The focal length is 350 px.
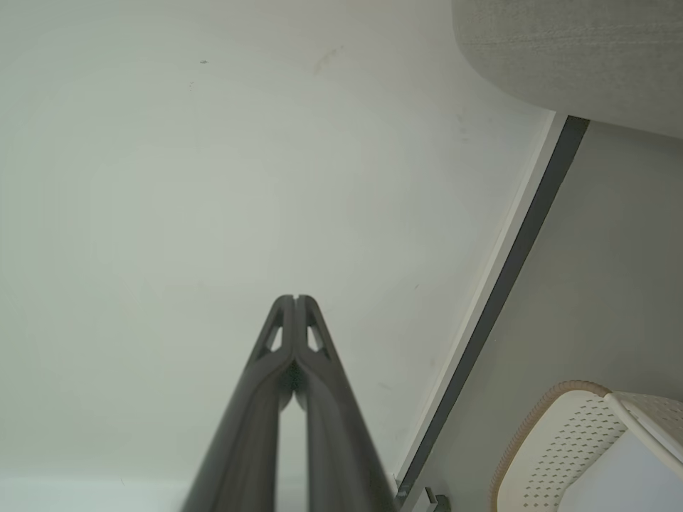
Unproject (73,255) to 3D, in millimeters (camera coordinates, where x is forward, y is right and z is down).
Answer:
(544, -460, -3)

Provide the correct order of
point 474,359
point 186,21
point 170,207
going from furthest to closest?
point 474,359
point 170,207
point 186,21

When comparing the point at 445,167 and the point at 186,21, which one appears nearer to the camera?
the point at 186,21

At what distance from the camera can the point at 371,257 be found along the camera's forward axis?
2.119 ft

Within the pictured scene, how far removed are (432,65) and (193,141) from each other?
35.7cm

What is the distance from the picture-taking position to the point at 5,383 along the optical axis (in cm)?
63.5

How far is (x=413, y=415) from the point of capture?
0.878 m

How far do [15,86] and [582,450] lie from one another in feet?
2.998

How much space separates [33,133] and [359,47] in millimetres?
476

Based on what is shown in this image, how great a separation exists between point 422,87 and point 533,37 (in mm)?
277

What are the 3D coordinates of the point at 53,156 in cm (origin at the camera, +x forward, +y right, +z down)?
(47.2, -42.7, -15.1)

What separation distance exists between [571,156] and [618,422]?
1.323 ft

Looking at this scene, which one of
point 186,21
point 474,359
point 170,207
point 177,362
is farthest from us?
point 474,359

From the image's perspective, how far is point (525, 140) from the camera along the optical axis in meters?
0.593

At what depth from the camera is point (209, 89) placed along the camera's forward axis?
18.81 inches

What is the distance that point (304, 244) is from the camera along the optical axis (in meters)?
0.611

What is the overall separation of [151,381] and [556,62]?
0.821 metres

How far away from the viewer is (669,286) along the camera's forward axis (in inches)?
18.07

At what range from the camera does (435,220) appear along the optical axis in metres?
0.631

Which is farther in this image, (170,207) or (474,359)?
(474,359)

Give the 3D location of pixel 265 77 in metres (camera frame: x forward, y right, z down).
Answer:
(0.485, -0.107, -0.245)

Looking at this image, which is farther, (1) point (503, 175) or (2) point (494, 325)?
(2) point (494, 325)

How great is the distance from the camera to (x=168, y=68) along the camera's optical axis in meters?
0.456
